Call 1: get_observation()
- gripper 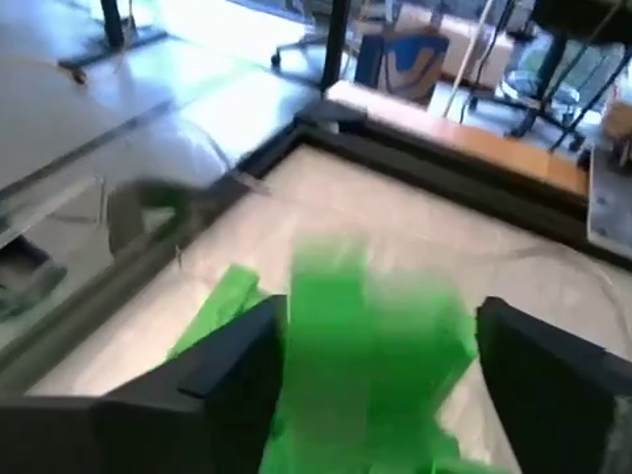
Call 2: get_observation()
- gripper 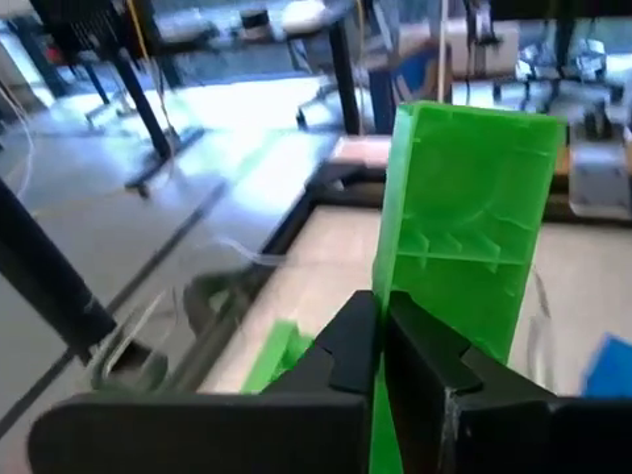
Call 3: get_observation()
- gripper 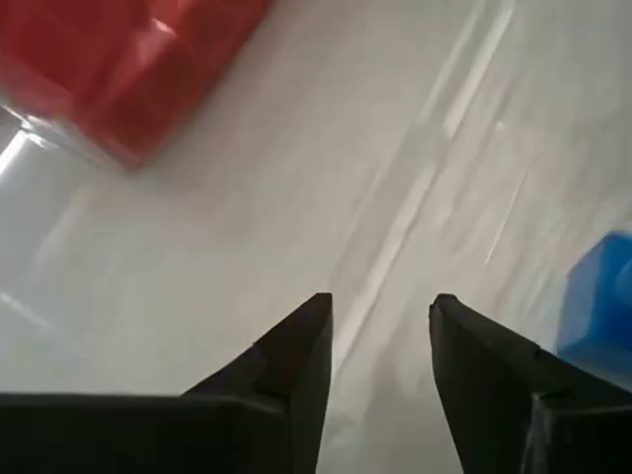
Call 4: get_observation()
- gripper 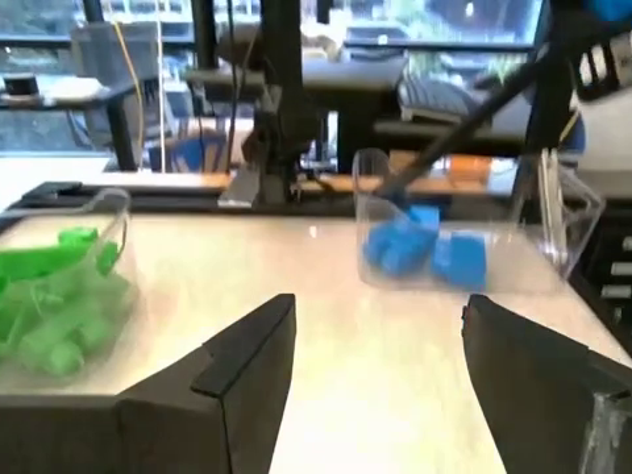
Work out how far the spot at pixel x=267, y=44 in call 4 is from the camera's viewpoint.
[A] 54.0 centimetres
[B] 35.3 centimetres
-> [A] 54.0 centimetres
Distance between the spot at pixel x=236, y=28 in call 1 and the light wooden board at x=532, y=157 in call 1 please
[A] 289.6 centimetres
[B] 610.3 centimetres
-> [A] 289.6 centimetres
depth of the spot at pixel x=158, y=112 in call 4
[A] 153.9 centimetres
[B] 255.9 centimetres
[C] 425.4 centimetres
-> [B] 255.9 centimetres
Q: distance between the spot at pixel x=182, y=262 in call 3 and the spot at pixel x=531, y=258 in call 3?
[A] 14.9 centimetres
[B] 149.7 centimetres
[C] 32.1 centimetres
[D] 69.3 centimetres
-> [A] 14.9 centimetres
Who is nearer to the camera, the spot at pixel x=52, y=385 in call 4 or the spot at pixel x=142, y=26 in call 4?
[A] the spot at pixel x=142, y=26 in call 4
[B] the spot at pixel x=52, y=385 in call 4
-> [B] the spot at pixel x=52, y=385 in call 4
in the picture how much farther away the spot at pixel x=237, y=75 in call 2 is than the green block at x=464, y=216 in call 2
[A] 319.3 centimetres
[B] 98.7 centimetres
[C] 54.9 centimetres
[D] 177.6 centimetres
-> [A] 319.3 centimetres
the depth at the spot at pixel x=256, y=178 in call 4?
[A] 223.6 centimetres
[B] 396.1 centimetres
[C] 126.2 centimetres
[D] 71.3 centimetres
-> [D] 71.3 centimetres
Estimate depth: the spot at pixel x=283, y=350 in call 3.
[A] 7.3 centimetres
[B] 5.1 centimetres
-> [A] 7.3 centimetres
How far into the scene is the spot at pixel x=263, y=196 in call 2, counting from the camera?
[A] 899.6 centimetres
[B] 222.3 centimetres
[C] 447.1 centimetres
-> [B] 222.3 centimetres
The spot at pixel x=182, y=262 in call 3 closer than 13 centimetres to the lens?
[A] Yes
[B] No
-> [B] No
